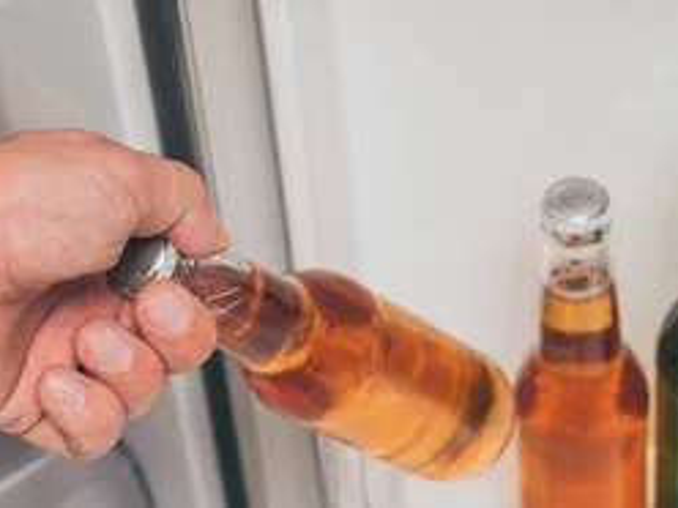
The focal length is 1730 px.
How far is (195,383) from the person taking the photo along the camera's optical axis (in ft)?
3.21

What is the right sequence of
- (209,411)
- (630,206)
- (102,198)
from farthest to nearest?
(209,411)
(630,206)
(102,198)

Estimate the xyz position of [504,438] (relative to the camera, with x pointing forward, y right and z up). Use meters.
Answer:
(0.90, 0.09, -0.10)

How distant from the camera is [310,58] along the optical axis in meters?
0.80

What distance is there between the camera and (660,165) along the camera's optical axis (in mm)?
781

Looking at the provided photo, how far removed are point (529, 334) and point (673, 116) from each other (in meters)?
0.19

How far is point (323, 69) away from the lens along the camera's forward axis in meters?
0.80

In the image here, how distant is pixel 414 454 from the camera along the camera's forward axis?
85cm

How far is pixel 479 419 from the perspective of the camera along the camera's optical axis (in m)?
0.87

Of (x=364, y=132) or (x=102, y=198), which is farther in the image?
(x=364, y=132)

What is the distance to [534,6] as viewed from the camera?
731 mm

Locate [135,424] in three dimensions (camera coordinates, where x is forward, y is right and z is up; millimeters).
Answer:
(1054, -124, -104)

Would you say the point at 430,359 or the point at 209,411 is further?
the point at 209,411

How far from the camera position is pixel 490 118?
79 centimetres

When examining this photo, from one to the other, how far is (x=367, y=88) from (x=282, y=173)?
0.07m

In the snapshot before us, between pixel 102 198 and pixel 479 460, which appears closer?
pixel 102 198

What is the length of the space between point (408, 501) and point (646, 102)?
0.35m

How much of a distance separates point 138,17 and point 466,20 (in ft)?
0.51

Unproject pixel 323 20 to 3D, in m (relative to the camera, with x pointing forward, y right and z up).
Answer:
(0.78, -0.01, 0.10)

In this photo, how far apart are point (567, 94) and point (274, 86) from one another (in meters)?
0.14

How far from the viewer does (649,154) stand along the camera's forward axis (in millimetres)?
777

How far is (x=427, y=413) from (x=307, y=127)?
5.8 inches

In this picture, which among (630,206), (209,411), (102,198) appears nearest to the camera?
(102,198)
